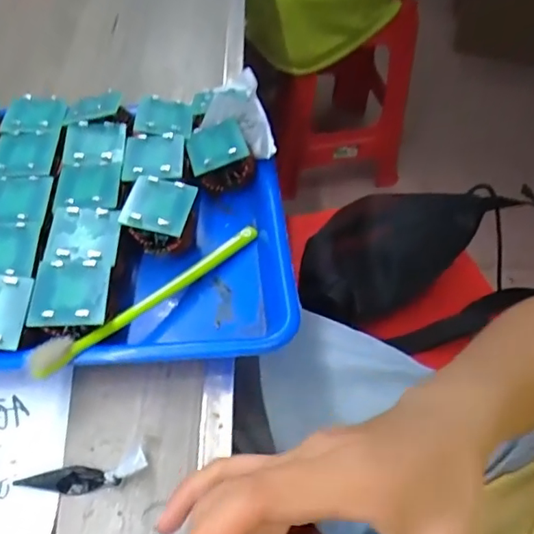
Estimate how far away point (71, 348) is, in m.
0.358
